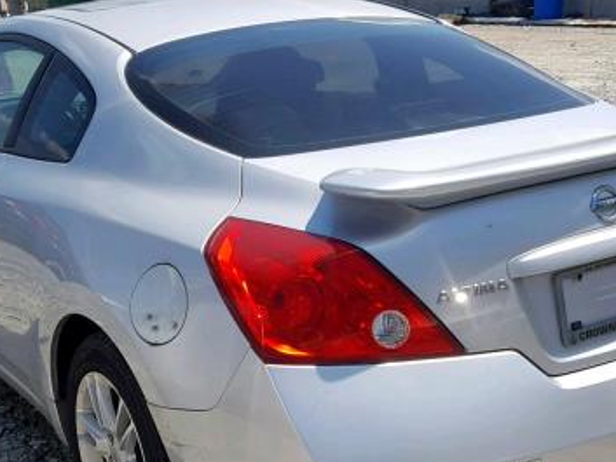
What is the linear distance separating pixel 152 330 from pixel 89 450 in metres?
0.72

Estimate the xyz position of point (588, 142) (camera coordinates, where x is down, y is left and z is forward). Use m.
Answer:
(-0.22, -0.70, 2.60)

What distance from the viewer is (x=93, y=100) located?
3.21 metres

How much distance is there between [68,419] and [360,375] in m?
1.28

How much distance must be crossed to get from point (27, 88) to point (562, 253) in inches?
82.2

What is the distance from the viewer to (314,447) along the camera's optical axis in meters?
2.21

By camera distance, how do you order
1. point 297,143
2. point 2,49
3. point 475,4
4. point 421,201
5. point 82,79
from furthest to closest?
point 475,4, point 2,49, point 82,79, point 297,143, point 421,201

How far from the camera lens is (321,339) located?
2.28m

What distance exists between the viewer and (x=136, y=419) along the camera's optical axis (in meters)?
2.70

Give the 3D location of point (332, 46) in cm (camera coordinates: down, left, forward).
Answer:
(-59, -8, 338)

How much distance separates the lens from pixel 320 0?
3893mm

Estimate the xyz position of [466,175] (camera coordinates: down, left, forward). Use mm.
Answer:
(-125, -357, 2347)

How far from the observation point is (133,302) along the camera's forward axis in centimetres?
265

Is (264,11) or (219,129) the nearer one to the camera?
(219,129)

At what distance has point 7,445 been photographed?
3920mm

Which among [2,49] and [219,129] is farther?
[2,49]

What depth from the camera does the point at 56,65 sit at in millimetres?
3480

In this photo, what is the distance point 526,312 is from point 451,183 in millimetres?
347

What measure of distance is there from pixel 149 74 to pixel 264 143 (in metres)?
0.60

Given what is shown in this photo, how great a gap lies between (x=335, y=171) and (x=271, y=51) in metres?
0.88

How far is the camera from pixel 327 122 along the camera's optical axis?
2.91 m

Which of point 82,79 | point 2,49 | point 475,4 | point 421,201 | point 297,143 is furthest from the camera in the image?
point 475,4

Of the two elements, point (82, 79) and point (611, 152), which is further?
point (82, 79)
